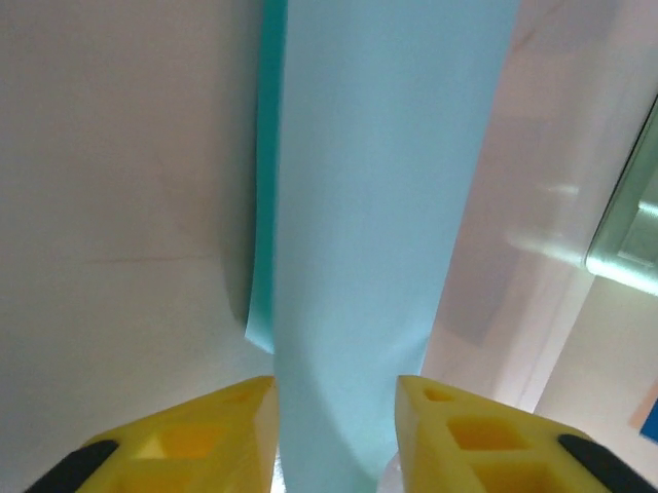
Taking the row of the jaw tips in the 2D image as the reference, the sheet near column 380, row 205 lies above it.
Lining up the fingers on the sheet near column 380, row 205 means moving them 0.014 m right and 0.029 m up.
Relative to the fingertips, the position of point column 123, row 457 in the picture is lower.
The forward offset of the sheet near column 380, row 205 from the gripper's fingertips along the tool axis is 0.050 m.
